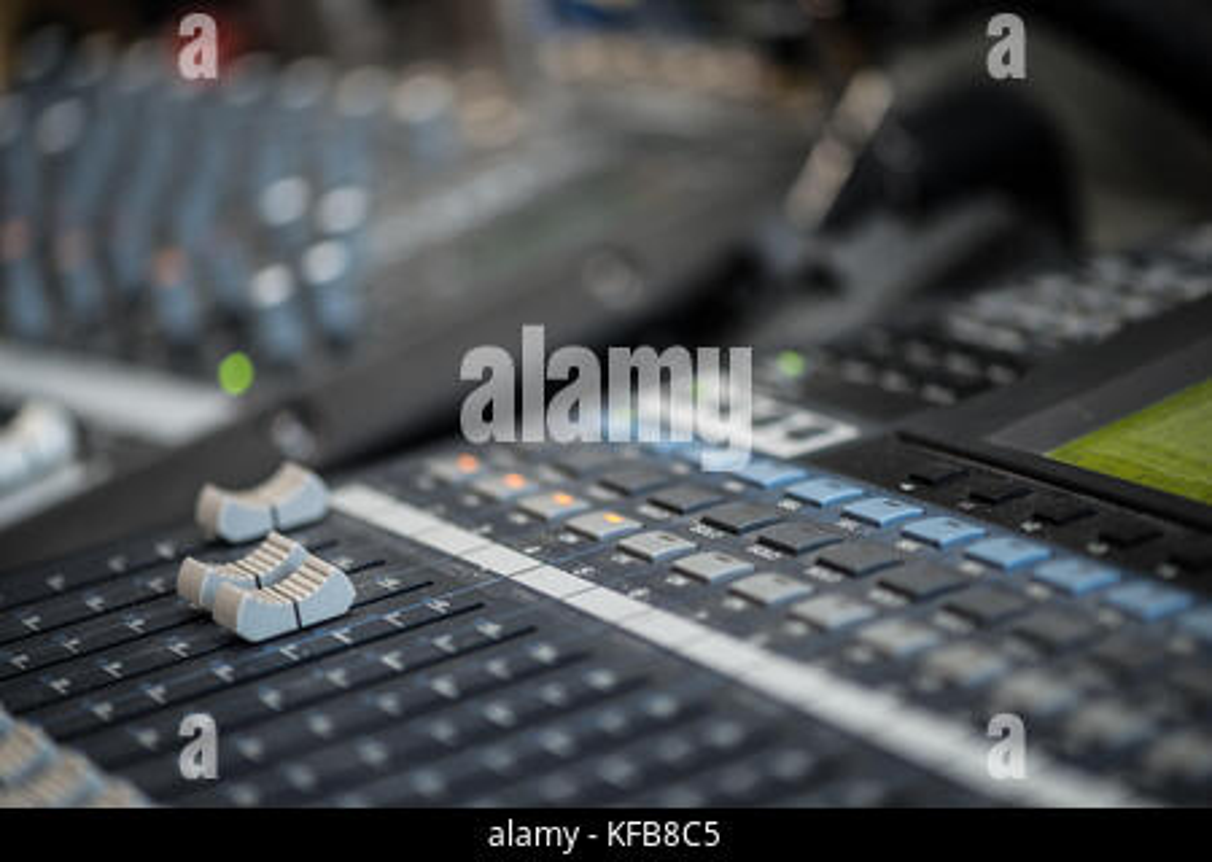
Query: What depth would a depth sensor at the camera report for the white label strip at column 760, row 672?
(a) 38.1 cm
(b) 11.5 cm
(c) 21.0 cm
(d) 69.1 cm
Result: (a)
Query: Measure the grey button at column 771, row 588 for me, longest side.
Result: 1.3 cm.
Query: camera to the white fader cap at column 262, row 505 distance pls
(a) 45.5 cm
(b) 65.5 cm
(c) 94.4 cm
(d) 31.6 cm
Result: (a)
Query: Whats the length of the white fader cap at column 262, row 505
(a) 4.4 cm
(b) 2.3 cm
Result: (b)
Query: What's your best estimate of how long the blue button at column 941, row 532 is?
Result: 1.3 cm.
